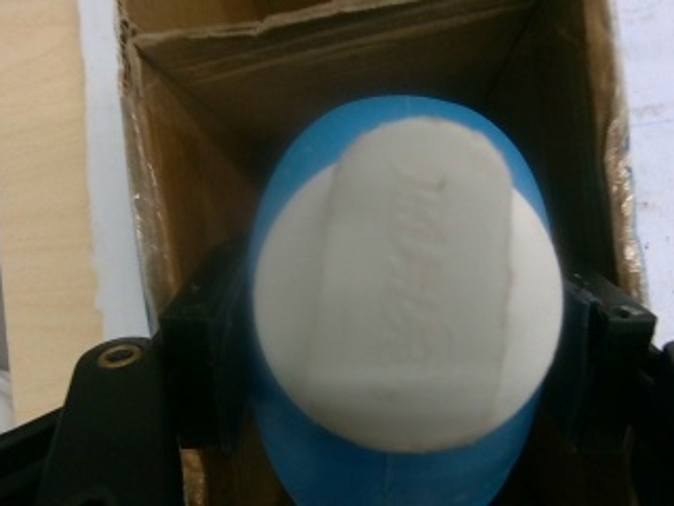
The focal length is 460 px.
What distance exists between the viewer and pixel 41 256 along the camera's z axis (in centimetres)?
30.7

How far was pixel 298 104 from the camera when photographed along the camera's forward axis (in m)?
0.14

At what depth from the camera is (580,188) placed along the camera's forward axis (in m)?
0.10

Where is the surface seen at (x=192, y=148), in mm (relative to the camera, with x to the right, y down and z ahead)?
(-39, -28, 124)

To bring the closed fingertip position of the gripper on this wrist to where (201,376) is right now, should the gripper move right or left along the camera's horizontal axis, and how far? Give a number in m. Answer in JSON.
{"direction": "left", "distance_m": 0.032}

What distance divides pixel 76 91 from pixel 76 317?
150 millimetres

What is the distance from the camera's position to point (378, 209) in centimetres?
6.6

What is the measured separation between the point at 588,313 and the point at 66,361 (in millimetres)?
322

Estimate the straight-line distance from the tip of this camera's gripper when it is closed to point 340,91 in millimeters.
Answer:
58

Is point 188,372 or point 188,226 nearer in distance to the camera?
point 188,372

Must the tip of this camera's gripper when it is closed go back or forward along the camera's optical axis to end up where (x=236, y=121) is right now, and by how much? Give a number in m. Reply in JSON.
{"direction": "forward", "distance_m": 0.028}

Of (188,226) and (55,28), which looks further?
(55,28)

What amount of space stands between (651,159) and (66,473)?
279 millimetres

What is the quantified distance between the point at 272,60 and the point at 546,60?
0.07 metres

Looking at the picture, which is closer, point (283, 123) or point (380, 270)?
point (380, 270)

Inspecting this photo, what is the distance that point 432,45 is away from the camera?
115mm

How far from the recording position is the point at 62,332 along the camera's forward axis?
11.95 inches

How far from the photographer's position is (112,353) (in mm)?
73

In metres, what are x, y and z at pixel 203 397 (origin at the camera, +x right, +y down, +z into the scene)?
(-0.022, 0.024, 0.075)

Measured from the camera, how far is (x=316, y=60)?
0.380ft

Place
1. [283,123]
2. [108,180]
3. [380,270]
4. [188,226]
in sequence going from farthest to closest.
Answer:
1. [108,180]
2. [283,123]
3. [188,226]
4. [380,270]

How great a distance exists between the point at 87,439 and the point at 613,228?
0.09 m

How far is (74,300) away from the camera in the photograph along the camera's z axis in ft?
0.99

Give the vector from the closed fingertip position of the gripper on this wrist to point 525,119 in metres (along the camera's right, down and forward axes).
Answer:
(0.041, -0.044, 0.011)

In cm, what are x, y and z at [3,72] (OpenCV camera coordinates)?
(-23.2, -12.5, 31.6)

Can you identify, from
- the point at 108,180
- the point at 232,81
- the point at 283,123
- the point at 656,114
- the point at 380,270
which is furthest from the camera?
the point at 108,180
